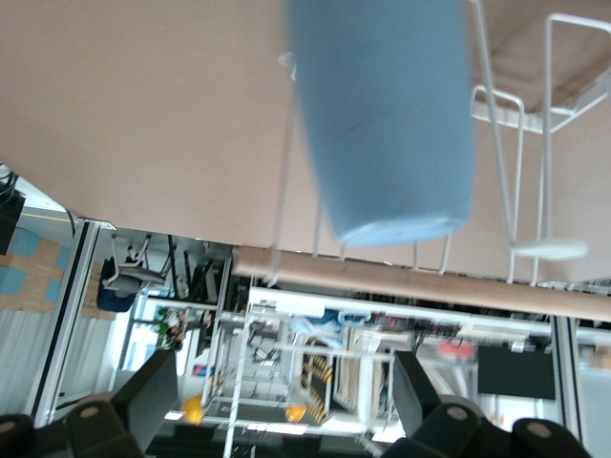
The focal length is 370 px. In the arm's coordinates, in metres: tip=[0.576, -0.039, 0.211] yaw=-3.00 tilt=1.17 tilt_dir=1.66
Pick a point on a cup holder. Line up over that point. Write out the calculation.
Cup holder: at (519, 143)
Going straight down, the gripper lands at: (297, 277)
Offset right in the picture ≈ 0.175 m
Offset up in the picture ≈ -0.112 m, ignoring height (the point only appears above the landing spot because of the viewpoint)
Picture right, in the arm's axes = (cos(yaw), sin(yaw)) = (cos(-3.00), sin(-3.00)) = (-0.990, -0.141)
Picture up, in the arm's axes = (-sin(yaw), cos(yaw)) = (0.141, -0.990)
Move = offset right × picture right + offset up × picture up = 0.175 × (-0.990, -0.141) + (-0.112) × (0.141, -0.990) = (-0.189, 0.086) m
Goal = tip + move = (0.576, -0.039) + (-0.189, 0.086) = (0.387, 0.047) m
Distance to move = √((-0.189)² + 0.086²) = 0.208 m
Lined up before the move (within 0.02 m)? 0.208 ≥ 0.02, so no
